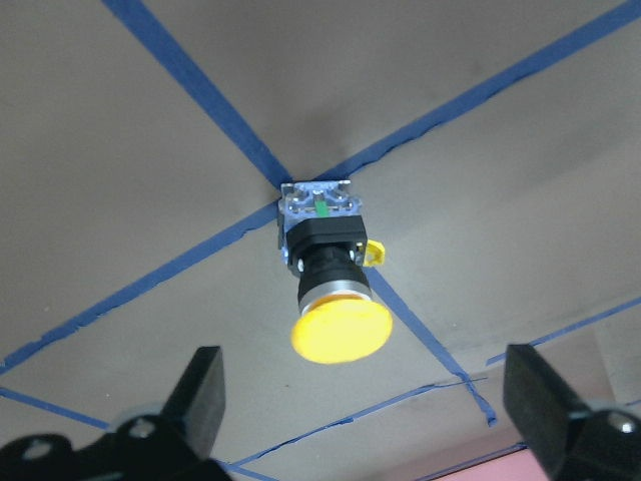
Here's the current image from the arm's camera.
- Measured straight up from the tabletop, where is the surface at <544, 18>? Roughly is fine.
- 0 centimetres
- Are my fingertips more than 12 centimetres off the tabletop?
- Nope
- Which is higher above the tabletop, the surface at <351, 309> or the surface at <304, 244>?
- The surface at <351, 309>
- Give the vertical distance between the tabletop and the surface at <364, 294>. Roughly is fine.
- 7 centimetres
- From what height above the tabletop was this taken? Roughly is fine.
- 17 centimetres
